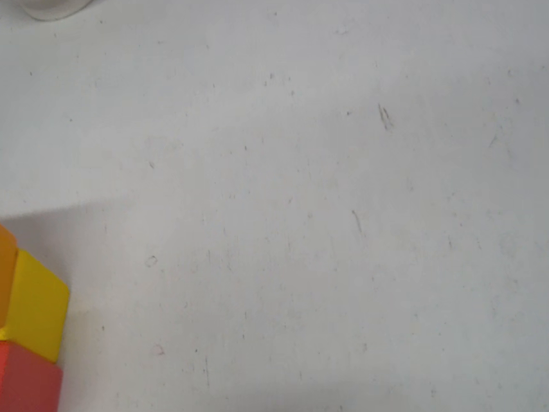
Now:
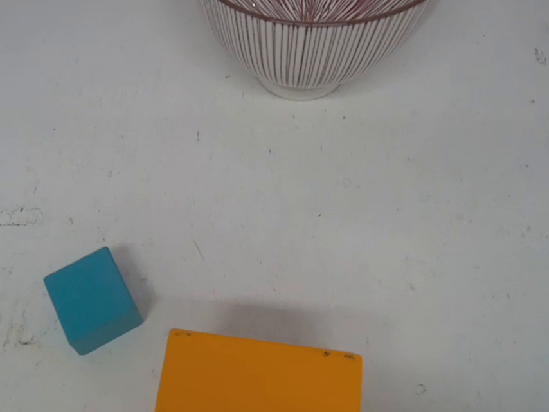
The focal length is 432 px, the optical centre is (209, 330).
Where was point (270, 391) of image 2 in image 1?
out of view
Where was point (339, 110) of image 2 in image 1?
[98, 16]
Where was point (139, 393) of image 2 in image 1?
out of view
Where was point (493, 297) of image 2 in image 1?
[228, 153]
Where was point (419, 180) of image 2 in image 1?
[167, 60]
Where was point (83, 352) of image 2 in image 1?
out of view
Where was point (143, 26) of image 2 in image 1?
out of view
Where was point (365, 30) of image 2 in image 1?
out of view
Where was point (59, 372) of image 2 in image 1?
out of view
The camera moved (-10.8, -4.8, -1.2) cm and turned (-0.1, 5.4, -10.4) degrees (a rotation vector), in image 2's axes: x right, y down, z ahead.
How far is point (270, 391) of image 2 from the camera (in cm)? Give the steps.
Same point in image 1: out of view, so can't triangulate
Estimated depth ≈ 12.2 cm
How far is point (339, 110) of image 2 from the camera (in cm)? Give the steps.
Same point in image 1: (98, 16)
Lens distortion: small, but non-square pixels can throw off triangulation
Estimated depth ≈ 20.9 cm
